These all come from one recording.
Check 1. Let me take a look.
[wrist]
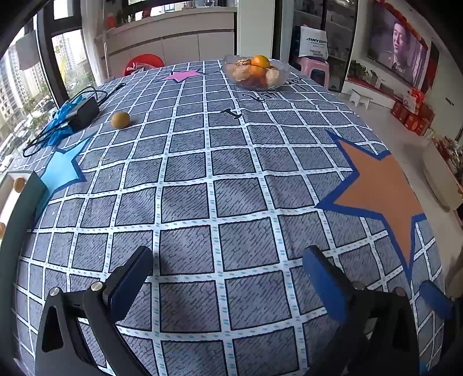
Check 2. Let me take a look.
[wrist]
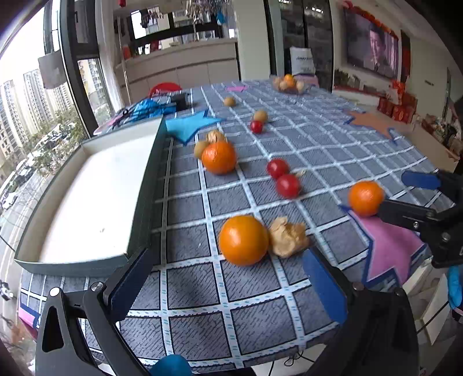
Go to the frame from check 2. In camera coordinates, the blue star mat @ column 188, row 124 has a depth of 32.7 centimeters.
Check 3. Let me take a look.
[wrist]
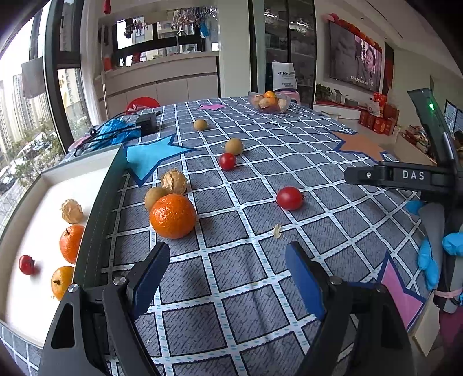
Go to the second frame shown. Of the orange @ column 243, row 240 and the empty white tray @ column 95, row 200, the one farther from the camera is the empty white tray.
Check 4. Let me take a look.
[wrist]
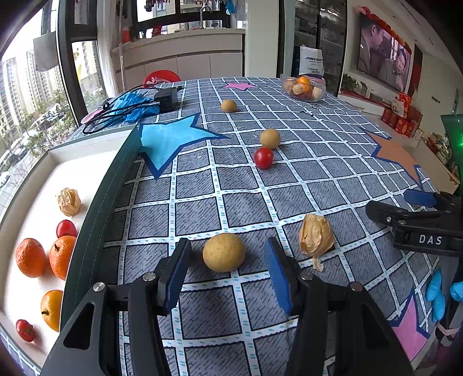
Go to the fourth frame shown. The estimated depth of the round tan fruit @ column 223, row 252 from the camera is 10.2 centimeters.
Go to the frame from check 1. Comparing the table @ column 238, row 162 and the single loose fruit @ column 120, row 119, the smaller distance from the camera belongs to the table.
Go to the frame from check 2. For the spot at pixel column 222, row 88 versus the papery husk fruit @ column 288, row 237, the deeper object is the spot at pixel column 222, row 88.
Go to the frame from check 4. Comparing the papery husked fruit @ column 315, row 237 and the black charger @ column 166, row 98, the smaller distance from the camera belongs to the papery husked fruit.
